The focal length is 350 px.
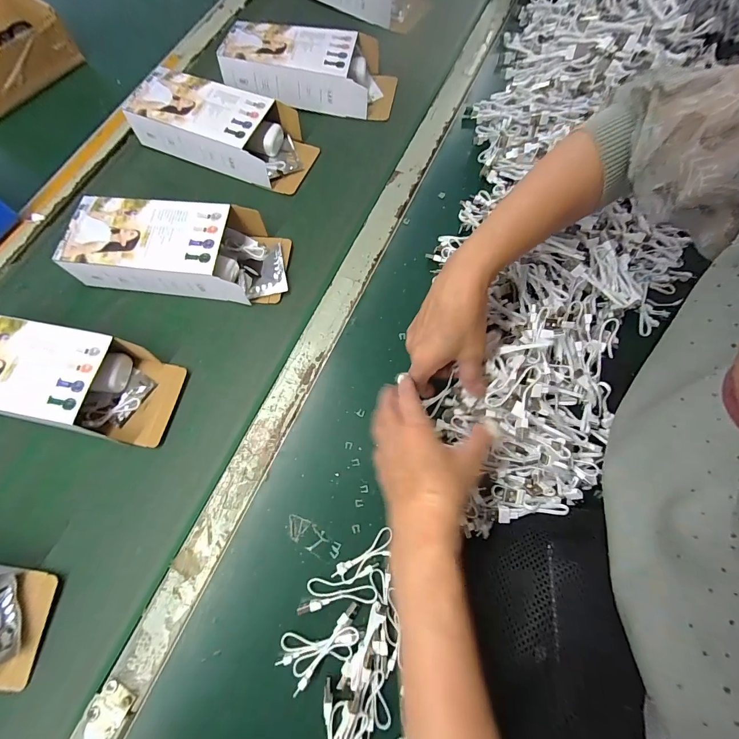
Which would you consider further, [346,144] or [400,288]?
[346,144]

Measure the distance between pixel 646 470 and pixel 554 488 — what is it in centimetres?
8.7

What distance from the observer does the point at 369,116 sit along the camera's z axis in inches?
21.01

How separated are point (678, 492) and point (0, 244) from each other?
0.78m

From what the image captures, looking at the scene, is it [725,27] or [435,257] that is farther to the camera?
[725,27]

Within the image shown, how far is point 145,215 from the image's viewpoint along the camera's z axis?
41.8cm

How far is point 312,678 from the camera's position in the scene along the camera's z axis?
0.970 ft

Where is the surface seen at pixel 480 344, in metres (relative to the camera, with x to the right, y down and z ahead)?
(0.098, -0.023, 0.309)

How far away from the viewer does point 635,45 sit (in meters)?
0.38

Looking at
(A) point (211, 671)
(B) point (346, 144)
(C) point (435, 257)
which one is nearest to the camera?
(A) point (211, 671)

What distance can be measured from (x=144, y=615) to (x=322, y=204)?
512 mm

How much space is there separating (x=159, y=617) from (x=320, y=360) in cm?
29.5

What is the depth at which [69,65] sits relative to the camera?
568 mm

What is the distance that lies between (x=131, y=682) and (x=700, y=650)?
435 mm

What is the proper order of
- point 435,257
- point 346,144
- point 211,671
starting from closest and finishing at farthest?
1. point 211,671
2. point 435,257
3. point 346,144

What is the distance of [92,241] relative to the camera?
1.337ft

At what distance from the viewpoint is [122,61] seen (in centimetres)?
101.5

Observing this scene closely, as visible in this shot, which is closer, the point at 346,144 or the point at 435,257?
the point at 435,257

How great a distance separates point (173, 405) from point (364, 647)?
0.31 m

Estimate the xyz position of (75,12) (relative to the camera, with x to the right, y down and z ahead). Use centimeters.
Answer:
(-79.9, -96.9, 94.4)

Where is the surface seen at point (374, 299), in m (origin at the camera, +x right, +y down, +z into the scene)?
(0.006, -0.087, 0.430)

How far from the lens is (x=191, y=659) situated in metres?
0.31

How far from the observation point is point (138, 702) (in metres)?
0.31
